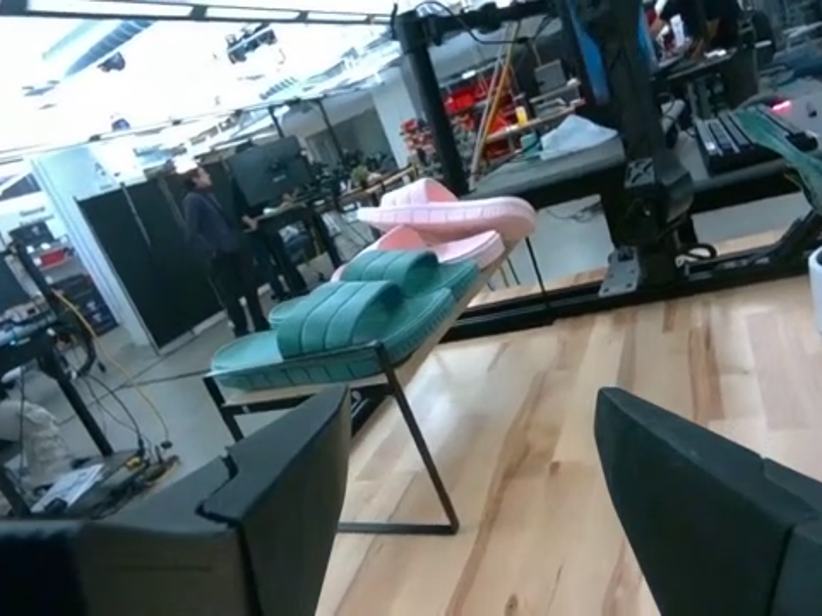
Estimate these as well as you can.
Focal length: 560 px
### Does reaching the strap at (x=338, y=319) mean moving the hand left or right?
Left

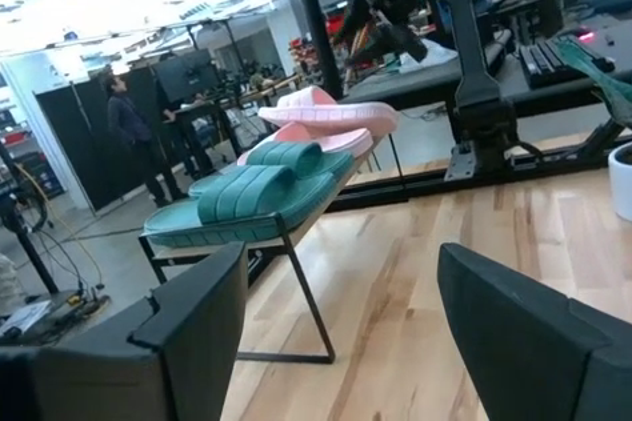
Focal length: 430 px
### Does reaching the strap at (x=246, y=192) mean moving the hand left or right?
Left

